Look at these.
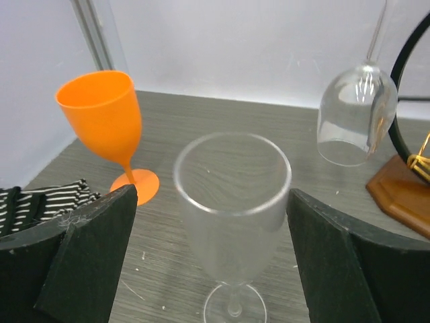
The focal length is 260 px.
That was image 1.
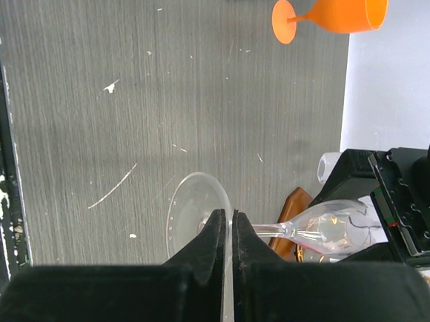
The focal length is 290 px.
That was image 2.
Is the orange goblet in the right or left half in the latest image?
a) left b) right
b
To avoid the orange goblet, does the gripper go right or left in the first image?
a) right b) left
a
